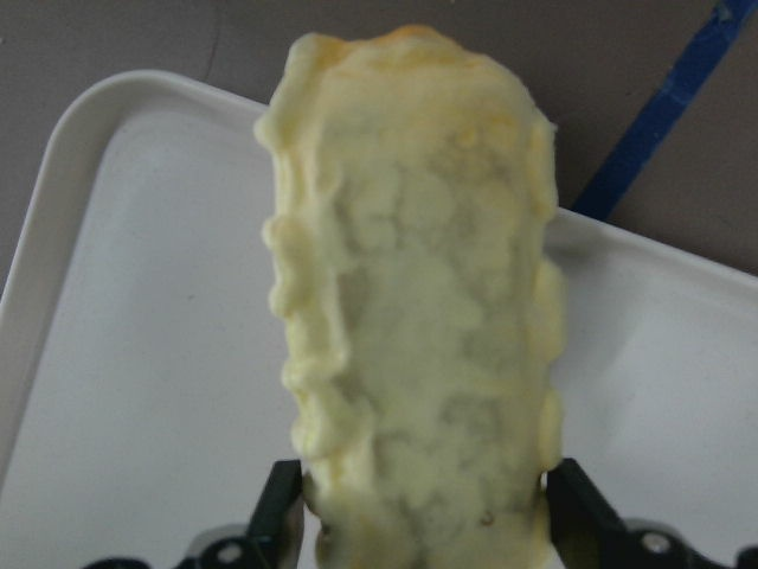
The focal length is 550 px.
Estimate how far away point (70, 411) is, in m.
0.18
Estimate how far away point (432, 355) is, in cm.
12.0
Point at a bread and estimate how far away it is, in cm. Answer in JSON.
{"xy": [416, 296], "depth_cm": 11.8}
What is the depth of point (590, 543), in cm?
11.9
